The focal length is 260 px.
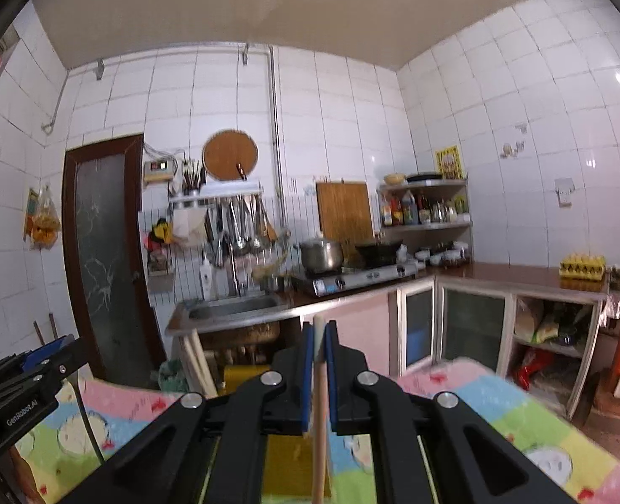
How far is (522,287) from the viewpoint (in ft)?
3.142

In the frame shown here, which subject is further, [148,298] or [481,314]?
[148,298]

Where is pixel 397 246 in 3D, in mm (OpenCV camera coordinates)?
(542, -39, 1557)

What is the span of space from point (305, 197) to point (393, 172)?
87.8 centimetres

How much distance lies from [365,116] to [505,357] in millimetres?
2078

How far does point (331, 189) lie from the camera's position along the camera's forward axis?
6.054 feet

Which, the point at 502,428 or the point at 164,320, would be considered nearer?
the point at 502,428

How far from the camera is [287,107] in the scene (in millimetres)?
1726

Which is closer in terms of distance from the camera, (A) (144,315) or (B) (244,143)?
(A) (144,315)

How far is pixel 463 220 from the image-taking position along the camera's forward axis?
5.663 feet

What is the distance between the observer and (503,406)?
0.279 meters

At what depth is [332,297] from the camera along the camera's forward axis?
49.53 inches

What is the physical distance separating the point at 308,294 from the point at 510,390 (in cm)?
112.3

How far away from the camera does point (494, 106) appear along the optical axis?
132.8 cm

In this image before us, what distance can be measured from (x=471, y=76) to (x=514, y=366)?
83.07 inches

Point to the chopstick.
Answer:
[319,409]

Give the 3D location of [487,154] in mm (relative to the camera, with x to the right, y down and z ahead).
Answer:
(1316, -742, 1506)

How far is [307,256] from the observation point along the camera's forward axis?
143.7 cm
